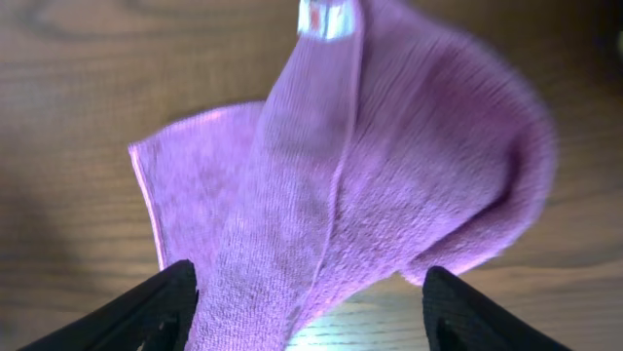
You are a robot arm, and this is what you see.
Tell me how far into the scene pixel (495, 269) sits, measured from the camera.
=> 18.6 centimeters
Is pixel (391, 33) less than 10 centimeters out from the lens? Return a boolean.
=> false
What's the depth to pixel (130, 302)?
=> 6.9 centimeters
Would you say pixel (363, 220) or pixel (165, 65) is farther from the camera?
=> pixel (165, 65)
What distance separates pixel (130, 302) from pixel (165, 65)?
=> 20.6 centimeters
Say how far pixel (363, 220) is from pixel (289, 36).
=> 13.3 centimeters
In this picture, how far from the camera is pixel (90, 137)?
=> 23.8 centimeters
